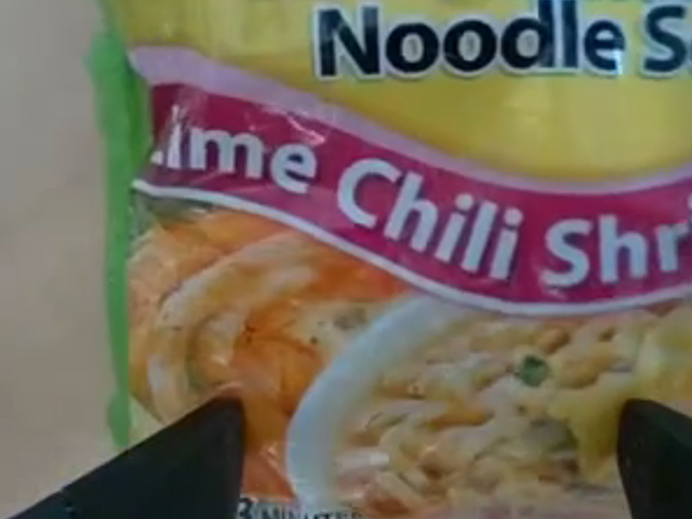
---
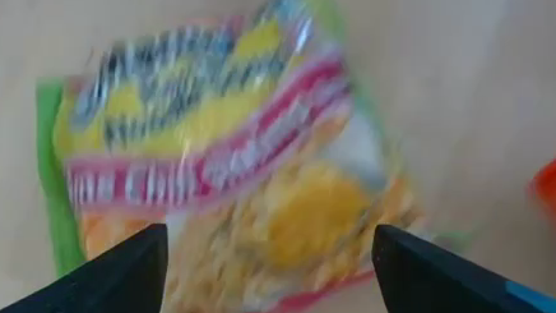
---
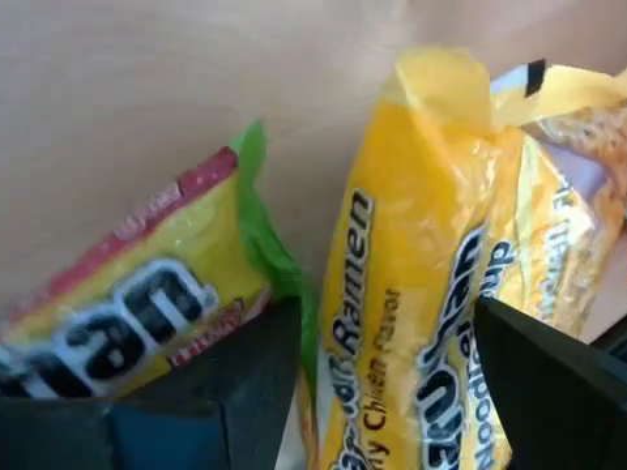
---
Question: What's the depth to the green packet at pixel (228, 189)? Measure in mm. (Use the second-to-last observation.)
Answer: About 139 mm

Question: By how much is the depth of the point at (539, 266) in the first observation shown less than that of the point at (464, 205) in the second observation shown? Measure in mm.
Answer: 69 mm

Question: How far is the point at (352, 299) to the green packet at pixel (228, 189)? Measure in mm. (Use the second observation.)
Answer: About 71 mm

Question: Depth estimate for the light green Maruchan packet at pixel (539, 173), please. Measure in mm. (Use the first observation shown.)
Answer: About 105 mm

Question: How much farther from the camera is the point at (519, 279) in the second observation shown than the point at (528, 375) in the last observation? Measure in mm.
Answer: 95 mm

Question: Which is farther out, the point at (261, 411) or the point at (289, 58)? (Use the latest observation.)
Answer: The point at (289, 58)

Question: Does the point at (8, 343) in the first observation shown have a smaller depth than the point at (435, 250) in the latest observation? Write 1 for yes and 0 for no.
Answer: 0

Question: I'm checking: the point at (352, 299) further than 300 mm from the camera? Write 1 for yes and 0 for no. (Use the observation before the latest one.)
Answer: 0

